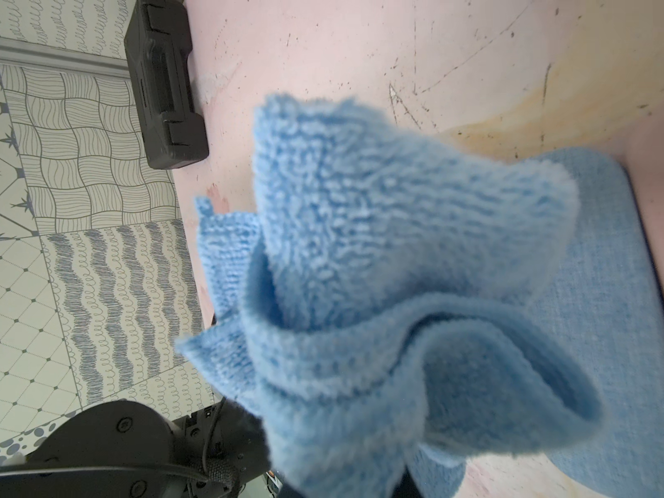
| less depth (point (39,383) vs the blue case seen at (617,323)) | the blue case seen at (617,323) |
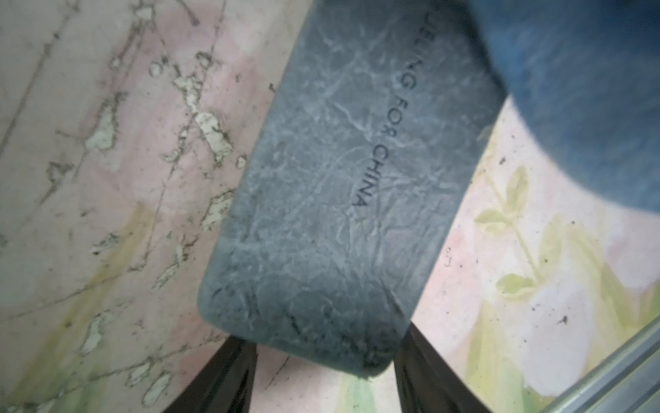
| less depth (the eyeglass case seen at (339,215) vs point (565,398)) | the eyeglass case seen at (339,215) |
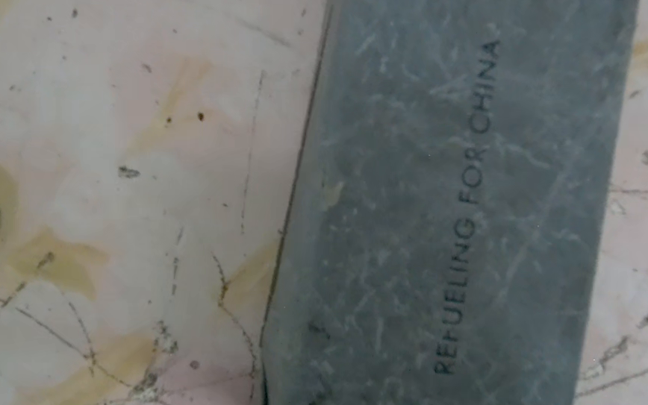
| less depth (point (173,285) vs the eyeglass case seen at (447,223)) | the eyeglass case seen at (447,223) |
